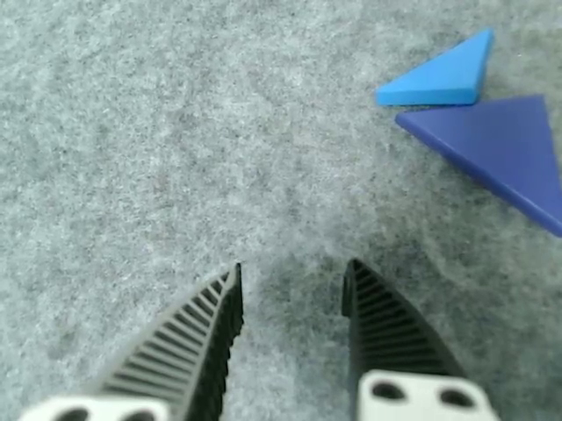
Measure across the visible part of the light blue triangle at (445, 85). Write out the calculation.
Actual size ~ 1.8 cm
Edge pixels: (431, 59), (456, 105)
Apparent size = sqrt((456 - 431)**2 + (105 - 59)**2) = 52 px
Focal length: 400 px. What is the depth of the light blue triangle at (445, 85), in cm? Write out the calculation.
Depth = focal length * actual size / apparent size = 400 * 1.8 / 52 = 13.8 cm
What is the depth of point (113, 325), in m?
0.16
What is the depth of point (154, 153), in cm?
16.5
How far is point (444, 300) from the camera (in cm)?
14.4
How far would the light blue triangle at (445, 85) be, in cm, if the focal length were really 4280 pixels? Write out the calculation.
Depth = focal length * actual size / apparent size = 4280 * 1.8 / 52 = 148.2 cm
